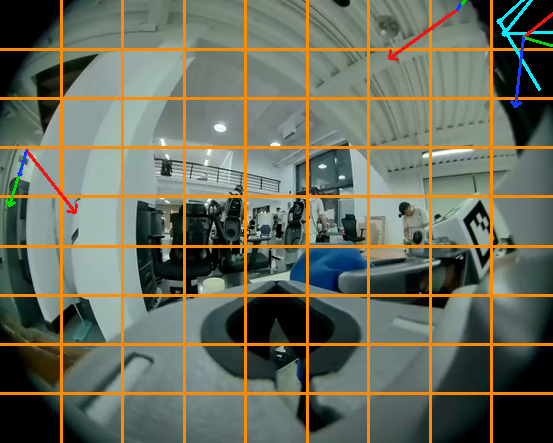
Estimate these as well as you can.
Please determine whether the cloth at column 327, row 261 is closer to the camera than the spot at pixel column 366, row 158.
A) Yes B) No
A
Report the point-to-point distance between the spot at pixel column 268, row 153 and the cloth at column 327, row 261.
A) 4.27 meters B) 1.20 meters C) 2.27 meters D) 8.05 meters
D
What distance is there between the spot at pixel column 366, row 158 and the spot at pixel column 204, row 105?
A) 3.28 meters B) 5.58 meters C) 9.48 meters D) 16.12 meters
B
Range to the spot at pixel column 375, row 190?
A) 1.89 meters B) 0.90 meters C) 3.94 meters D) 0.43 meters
C
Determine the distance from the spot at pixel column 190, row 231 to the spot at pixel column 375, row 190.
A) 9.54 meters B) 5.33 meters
B
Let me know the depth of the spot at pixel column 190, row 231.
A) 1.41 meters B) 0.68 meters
A
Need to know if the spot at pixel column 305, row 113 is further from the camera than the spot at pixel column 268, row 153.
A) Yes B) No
B
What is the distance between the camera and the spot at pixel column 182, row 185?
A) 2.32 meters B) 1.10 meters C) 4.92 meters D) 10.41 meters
C
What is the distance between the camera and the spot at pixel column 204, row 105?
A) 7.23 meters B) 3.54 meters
B
